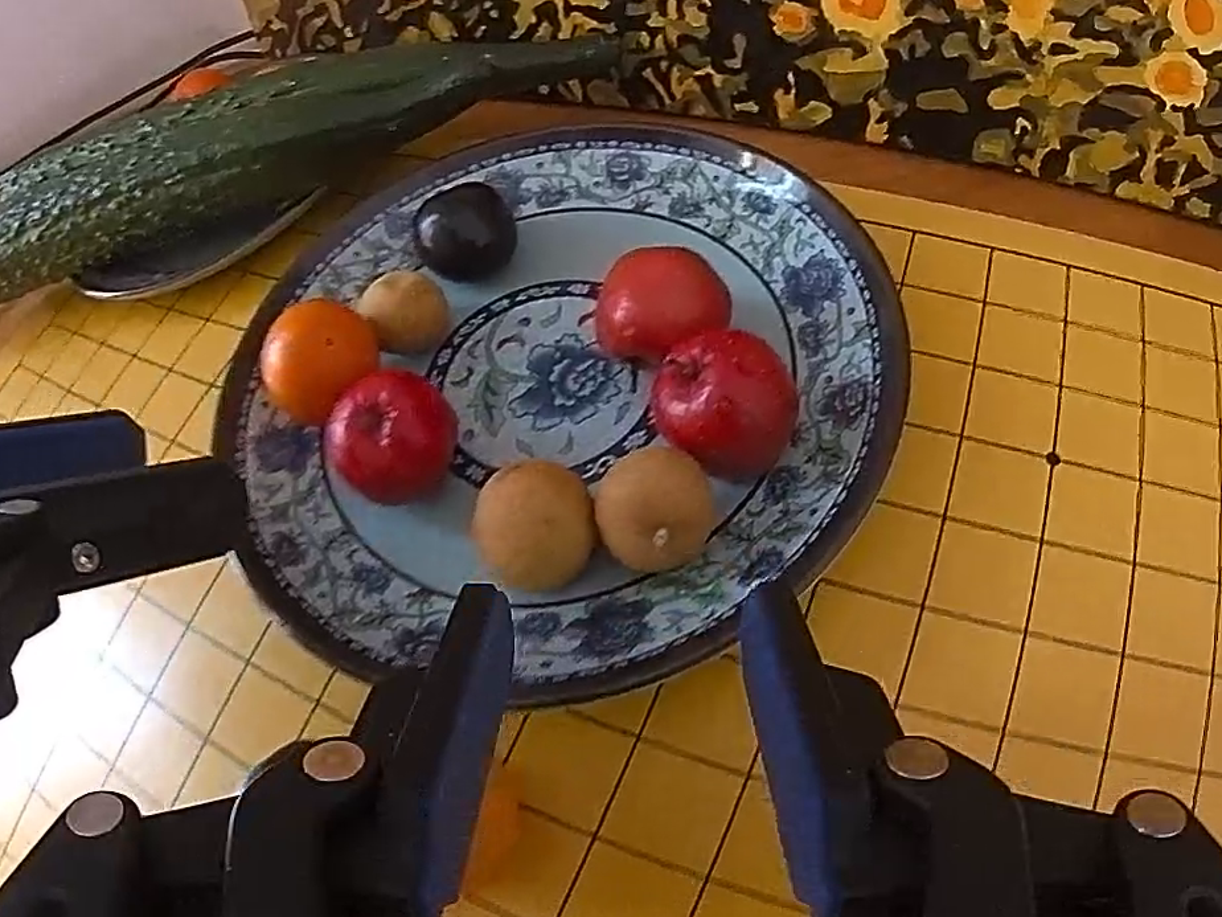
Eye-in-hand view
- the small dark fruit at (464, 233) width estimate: 2.8 centimeters
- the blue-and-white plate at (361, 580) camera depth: 17.4 centimeters
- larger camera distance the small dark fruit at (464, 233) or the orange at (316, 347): the small dark fruit
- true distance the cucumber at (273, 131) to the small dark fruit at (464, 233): 7.8 centimeters
